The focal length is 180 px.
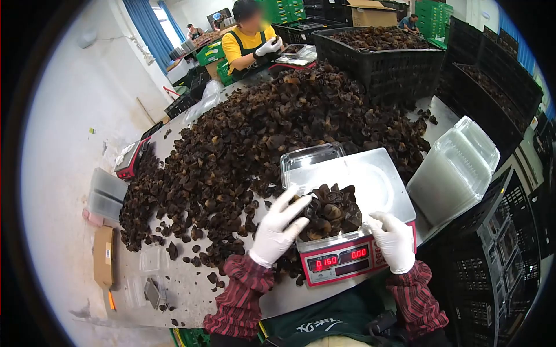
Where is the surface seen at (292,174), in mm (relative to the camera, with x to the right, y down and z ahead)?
(-4, -23, 478)

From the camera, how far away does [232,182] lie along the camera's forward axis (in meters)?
0.604

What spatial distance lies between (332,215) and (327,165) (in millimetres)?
149

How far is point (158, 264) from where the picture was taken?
504 mm

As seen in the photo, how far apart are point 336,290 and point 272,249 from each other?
0.864 feet

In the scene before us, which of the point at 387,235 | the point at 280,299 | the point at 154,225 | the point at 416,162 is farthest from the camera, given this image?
the point at 154,225

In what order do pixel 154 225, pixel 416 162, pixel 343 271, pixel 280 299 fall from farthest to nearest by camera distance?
pixel 154 225 > pixel 416 162 > pixel 280 299 > pixel 343 271

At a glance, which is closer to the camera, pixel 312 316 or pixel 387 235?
pixel 387 235

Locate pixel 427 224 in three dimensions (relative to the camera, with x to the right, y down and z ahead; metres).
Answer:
(0.424, 0.132, 0.436)

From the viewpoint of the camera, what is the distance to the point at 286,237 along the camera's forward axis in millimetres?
303

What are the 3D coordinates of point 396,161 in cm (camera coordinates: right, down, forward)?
(33.8, -7.0, 51.2)

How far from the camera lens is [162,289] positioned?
46.1cm

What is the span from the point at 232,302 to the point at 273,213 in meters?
0.197

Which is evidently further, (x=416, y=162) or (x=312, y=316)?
(x=416, y=162)

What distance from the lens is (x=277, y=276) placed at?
0.447m

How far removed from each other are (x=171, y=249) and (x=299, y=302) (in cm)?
50.0

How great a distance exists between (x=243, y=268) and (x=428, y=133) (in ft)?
2.607

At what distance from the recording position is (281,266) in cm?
45.2

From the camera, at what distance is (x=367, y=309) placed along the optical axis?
0.362 m

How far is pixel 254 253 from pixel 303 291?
0.236m

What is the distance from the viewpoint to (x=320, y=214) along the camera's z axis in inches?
14.52

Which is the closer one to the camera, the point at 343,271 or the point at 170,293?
the point at 343,271

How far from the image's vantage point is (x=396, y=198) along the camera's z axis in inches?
15.04
